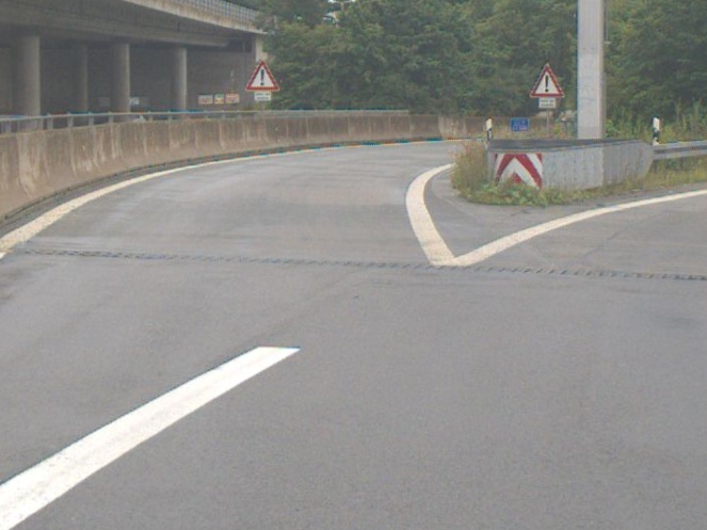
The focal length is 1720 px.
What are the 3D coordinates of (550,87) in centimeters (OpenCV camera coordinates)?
(650, -557, 5683)

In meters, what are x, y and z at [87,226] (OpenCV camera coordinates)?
(-3.46, -0.47, 22.34)

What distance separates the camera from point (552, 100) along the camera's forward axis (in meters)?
56.9

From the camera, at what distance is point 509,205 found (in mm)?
30018

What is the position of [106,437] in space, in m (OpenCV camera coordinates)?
(-1.19, 0.78, 8.27)

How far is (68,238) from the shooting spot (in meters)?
20.4

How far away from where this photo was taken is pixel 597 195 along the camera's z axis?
104 feet

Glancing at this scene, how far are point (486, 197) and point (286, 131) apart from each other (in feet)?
93.8

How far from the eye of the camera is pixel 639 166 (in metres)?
34.8

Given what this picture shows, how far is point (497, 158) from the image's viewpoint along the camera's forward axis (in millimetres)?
30178

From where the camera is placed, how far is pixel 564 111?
56707 mm

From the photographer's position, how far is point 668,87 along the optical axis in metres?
53.3

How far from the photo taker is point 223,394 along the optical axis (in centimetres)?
958
